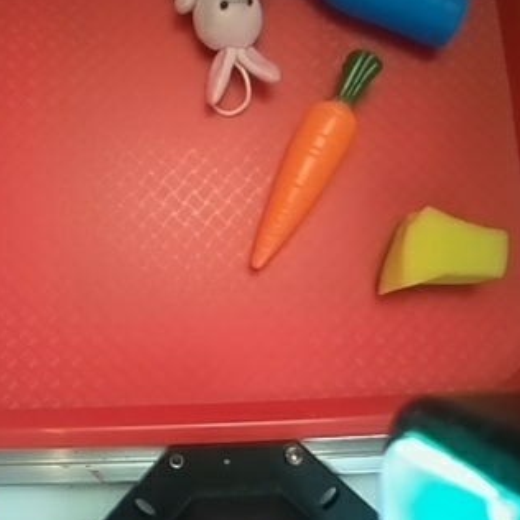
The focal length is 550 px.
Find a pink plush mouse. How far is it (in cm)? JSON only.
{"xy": [224, 2], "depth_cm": 26.3}
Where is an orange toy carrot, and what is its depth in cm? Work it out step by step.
Position in the image: (308, 178)
Endpoints: (250, 258), (375, 55)
Size in pixels = sqrt((375 - 250)**2 + (258 - 55)**2) = 238 px
Real size ~ 11.8 cm
Depth = focal length * real size / size in pixels = 550 * 11.8 / 238 = 27.3 cm
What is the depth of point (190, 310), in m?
0.28
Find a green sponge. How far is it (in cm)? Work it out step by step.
Position in the image: (441, 250)
Endpoints: (388, 253), (507, 238)
Size in pixels = sqrt((507 - 388)**2 + (253 - 238)**2) = 120 px
Real size ~ 6.1 cm
Depth = focal length * real size / size in pixels = 550 * 6.1 / 120 = 28.0 cm
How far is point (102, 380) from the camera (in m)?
0.28
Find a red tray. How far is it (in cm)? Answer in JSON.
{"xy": [20, 420], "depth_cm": 27.1}
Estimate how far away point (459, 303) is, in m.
0.29
